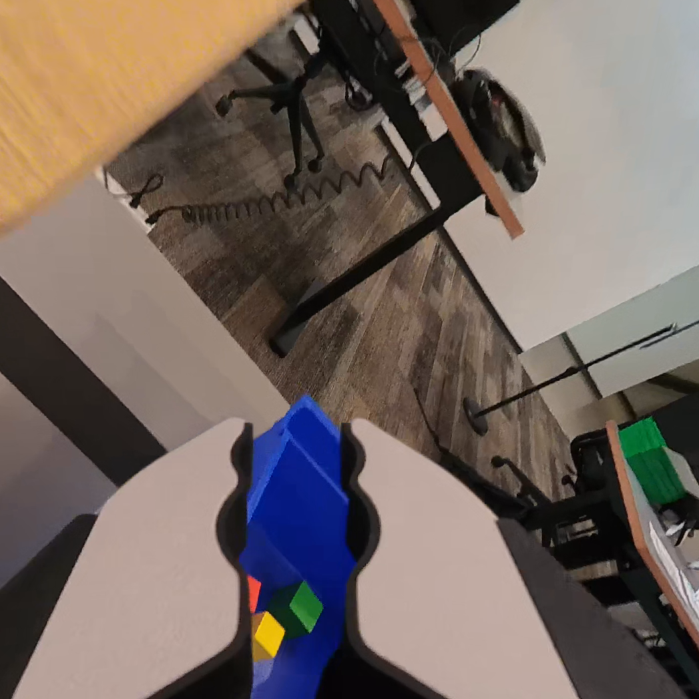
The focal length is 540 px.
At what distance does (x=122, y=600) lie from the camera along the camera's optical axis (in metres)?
0.069

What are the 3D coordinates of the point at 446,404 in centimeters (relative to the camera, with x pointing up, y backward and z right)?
(-34.3, -297.4, 50.7)

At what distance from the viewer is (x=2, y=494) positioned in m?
0.238

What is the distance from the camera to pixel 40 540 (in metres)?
0.240

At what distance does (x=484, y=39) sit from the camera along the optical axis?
3983 mm

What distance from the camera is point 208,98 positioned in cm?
238.2

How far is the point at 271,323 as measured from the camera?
193.8cm

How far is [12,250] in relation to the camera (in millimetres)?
322

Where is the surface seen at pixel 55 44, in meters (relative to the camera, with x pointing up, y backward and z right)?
(0.055, -0.110, -0.056)

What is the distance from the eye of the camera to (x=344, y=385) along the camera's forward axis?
215.5 centimetres

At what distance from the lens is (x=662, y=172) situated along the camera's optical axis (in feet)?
13.516
